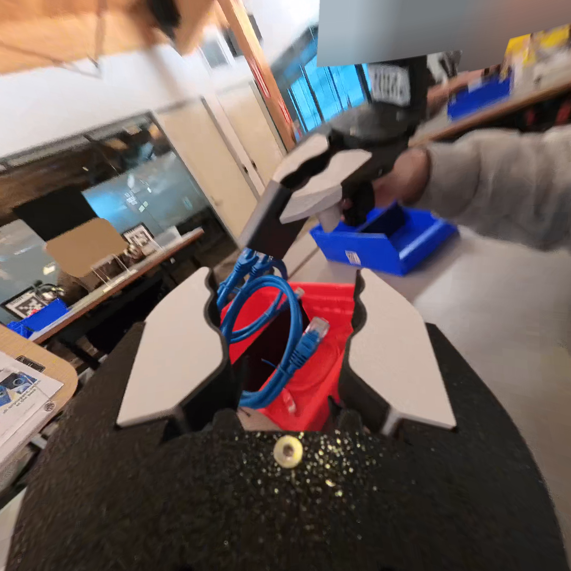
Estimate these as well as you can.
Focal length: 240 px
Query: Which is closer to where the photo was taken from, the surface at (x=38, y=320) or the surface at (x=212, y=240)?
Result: The surface at (x=38, y=320).
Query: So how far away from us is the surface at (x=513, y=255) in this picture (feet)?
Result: 1.3 ft.
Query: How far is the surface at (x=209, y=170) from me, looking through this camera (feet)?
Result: 13.6 ft.
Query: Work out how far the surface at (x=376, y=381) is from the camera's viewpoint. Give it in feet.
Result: 0.2 ft.
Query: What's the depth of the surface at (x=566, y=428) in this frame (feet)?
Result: 0.7 ft.
